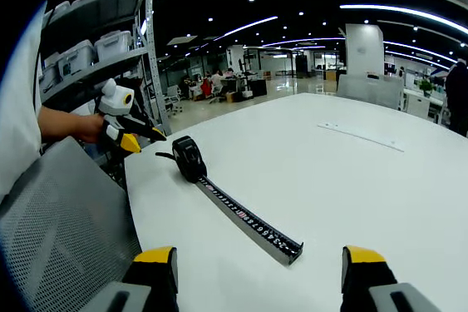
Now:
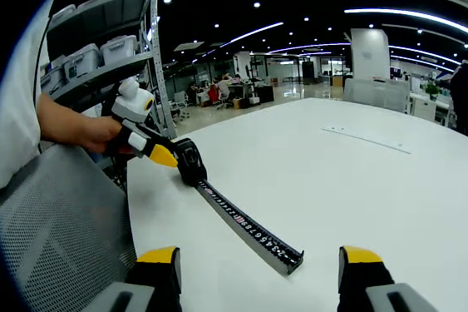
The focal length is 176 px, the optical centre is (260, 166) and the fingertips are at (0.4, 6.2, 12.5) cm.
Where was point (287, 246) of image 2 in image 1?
[288, 238]
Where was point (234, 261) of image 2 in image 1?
[237, 254]
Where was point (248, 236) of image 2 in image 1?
[250, 230]
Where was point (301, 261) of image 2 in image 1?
[300, 252]
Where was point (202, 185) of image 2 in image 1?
[203, 182]
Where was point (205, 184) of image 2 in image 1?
[206, 180]
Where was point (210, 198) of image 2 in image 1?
[212, 194]
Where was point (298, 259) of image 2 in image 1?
[297, 250]
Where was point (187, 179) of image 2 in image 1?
[188, 176]
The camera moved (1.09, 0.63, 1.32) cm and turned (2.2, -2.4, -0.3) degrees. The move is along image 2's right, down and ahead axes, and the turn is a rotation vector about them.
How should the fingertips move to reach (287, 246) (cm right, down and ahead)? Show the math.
In image 1: (288, 238)
Lens distortion: small
Without the rotation = (288, 238) rotated by (-2.2, 2.4, 0.3) degrees = (296, 247)
Parallax in x = 296 - 287 = 9 px, too small to triangulate
Estimated depth: about 17.9 cm
Right of the camera: about 3.0 cm
Down from the camera: about 8.8 cm
From the fingertips = (right, down, depth) - fingertips = (3.0, 8.8, 17.9) - (0.4, 6.2, 12.5) = (2.6, 2.6, 5.4) cm
Is that point where the fingertips would close? no
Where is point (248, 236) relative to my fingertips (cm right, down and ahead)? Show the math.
In image 1: (250, 230)
Lens distortion: small
Without the rotation = (250, 230) rotated by (-2.2, 2.4, 0.3) degrees = (257, 238)
Parallax in x = 257 - 248 = 9 px, too small to triangulate
Estimated depth: about 20.2 cm
Right of the camera: about -1.5 cm
Down from the camera: about 8.5 cm
From the fingertips = (right, down, depth) - fingertips = (-1.5, 8.5, 20.2) - (0.4, 6.2, 12.5) = (-1.9, 2.3, 7.7) cm
Is that point where the fingertips would close? no
